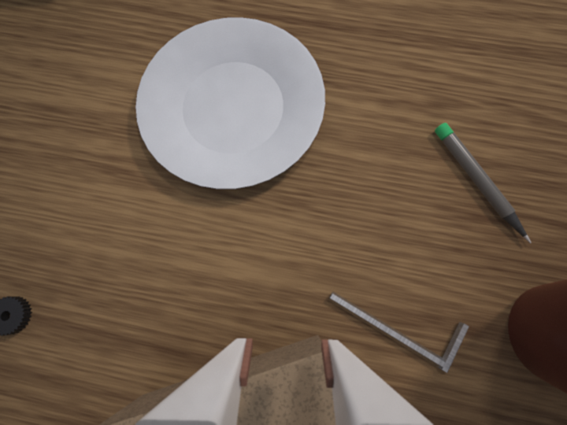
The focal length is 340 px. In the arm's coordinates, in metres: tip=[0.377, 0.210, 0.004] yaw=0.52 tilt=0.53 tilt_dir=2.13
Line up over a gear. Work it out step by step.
Gear: pixel (16, 315)
Going straight down, the gripper lands at: (289, 321)
Offset right in the picture ≈ -0.186 m
Offset up in the picture ≈ 0.002 m
Picture right, in the arm's axes = (cos(yaw), sin(yaw)) = (cos(0.52), sin(0.52)) = (0.868, 0.497)
Picture up, in the arm's axes = (-sin(yaw), cos(yaw)) = (-0.497, 0.868)
Move = offset right · picture right + offset up · picture up = -0.186 · (0.868, 0.497) + 0.002 · (-0.497, 0.868) = (-0.162, -0.091) m
Goal = tip + move = (0.377, 0.210) + (-0.162, -0.091) = (0.215, 0.119) m
Length of the move = √((-0.162)² + (-0.091)²) = 0.186 m
Lined up already (within 0.02 m)? 0.186 ≥ 0.02, so no
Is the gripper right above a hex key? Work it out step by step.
Hex key: pixel (404, 339)
Going straight down, the gripper lands at: (289, 321)
Offset right in the picture ≈ 0.074 m
Offset up in the picture ≈ -0.009 m
Picture right, in the arm's axes = (cos(yaw), sin(yaw)) = (cos(0.52), sin(0.52)) = (0.868, 0.497)
Picture up, in the arm's axes = (-sin(yaw), cos(yaw)) = (-0.497, 0.868)
Move = offset right · picture right + offset up · picture up = 0.074 · (0.868, 0.497) + (-0.009) · (-0.497, 0.868) = (0.069, 0.029) m
Goal = tip + move = (0.377, 0.210) + (0.069, 0.029) = (0.446, 0.239) m
Length of the move = √(0.069² + 0.029²) = 0.075 m
Lined up (within 0.02 m)? 0.075 ≥ 0.02, so no
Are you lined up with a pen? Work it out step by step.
Pen: pixel (479, 178)
Going straight down, the gripper lands at: (289, 321)
Offset right in the picture ≈ 0.134 m
Offset up in the picture ≈ 0.101 m
Picture right, in the arm's axes = (cos(yaw), sin(yaw)) = (cos(0.52), sin(0.52)) = (0.868, 0.497)
Picture up, in the arm's axes = (-sin(yaw), cos(yaw)) = (-0.497, 0.868)
Move = offset right · picture right + offset up · picture up = 0.134 · (0.868, 0.497) + 0.101 · (-0.497, 0.868) = (0.066, 0.154) m
Goal = tip + move = (0.377, 0.210) + (0.066, 0.154) = (0.443, 0.364) m
Length of the move = √(0.066² + 0.154²) = 0.168 m
Lined up (within 0.02 m)? 0.168 ≥ 0.02, so no
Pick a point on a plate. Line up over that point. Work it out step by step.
Plate: pixel (230, 103)
Going straight down, the gripper lands at: (289, 321)
Offset right in the picture ≈ -0.049 m
Offset up in the picture ≈ 0.163 m
Picture right, in the arm's axes = (cos(yaw), sin(yaw)) = (cos(0.52), sin(0.52)) = (0.868, 0.497)
Picture up, in the arm's axes = (-sin(yaw), cos(yaw)) = (-0.497, 0.868)
Move = offset right · picture right + offset up · picture up = -0.049 · (0.868, 0.497) + 0.163 · (-0.497, 0.868) = (-0.124, 0.117) m
Goal = tip + move = (0.377, 0.210) + (-0.124, 0.117) = (0.253, 0.327) m
Length of the move = √((-0.124)² + 0.117²) = 0.170 m
Lined up already (within 0.02 m)? 0.170 ≥ 0.02, so no
